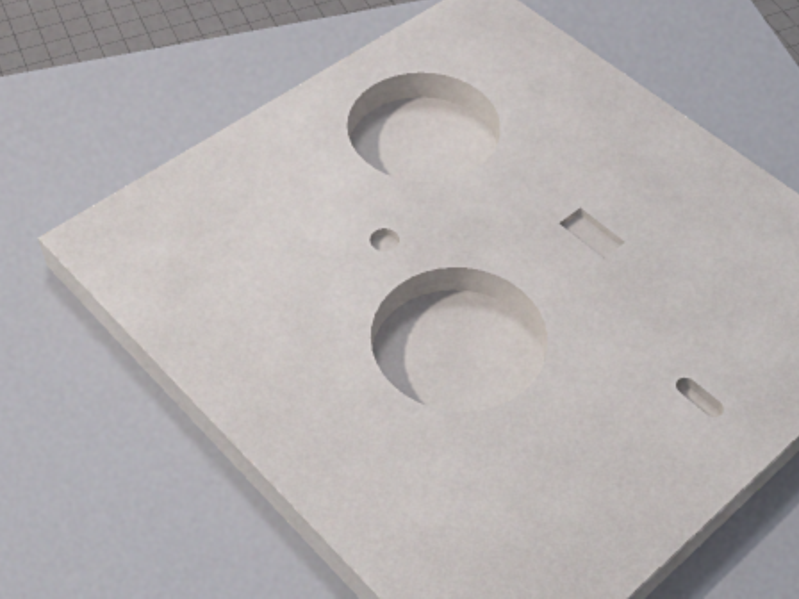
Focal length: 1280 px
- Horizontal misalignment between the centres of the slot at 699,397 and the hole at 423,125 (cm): 13 cm
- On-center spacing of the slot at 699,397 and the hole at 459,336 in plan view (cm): 7 cm
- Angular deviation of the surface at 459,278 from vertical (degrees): 0°
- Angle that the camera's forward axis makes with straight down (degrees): 37°
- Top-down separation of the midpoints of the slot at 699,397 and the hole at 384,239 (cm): 11 cm
